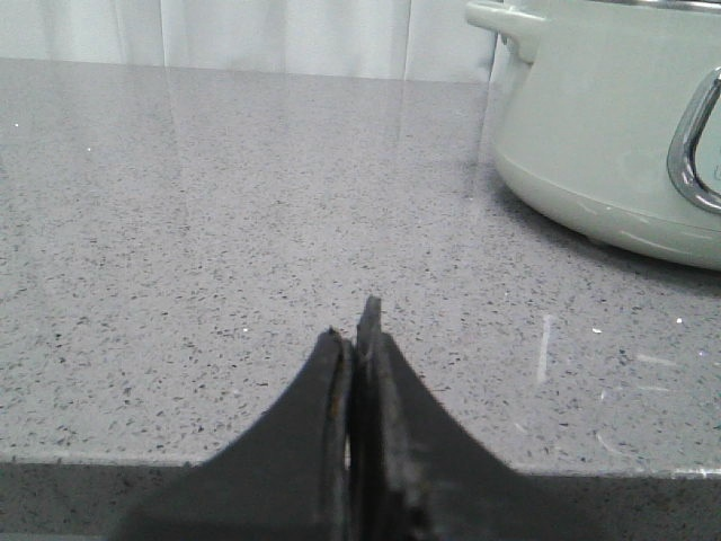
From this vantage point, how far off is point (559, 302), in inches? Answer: roughly 10.8 inches
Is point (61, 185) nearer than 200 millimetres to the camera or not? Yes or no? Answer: no
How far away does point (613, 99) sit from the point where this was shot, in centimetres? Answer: roughly 27.8 centimetres
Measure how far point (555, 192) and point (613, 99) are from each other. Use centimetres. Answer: roughly 5.8 centimetres
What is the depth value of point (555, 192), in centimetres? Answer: roughly 31.4 centimetres
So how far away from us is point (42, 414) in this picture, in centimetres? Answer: roughly 19.5 centimetres
